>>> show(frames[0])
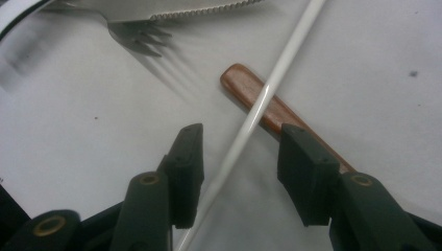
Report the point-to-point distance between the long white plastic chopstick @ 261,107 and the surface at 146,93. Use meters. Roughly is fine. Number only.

0.07

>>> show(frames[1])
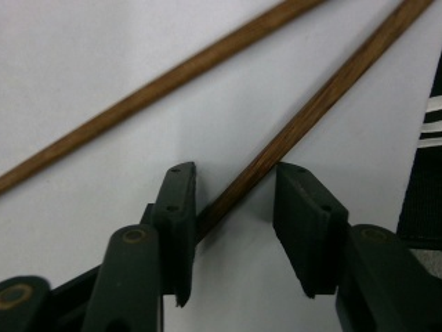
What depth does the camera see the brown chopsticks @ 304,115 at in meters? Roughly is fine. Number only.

0.11

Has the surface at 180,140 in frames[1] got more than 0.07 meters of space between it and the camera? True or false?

True.

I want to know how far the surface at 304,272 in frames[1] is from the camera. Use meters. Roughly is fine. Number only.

0.08

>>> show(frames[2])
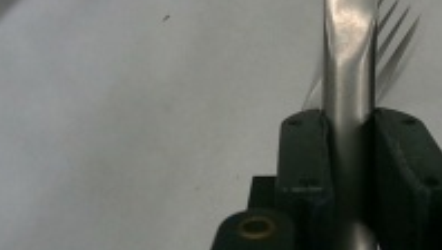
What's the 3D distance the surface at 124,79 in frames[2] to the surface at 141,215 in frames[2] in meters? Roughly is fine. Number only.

0.05

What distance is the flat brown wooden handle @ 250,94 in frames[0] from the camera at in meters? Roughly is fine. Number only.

0.12

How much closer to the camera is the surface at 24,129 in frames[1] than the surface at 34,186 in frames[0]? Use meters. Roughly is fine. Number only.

0.03

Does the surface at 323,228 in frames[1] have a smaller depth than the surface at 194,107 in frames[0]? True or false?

True.

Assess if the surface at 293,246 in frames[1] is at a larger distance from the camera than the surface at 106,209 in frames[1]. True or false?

False.

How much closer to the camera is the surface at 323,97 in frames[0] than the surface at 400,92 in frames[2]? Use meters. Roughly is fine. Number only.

0.07

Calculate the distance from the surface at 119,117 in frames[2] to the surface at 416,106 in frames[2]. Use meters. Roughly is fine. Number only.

0.12

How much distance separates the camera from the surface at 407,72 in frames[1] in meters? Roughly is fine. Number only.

0.10

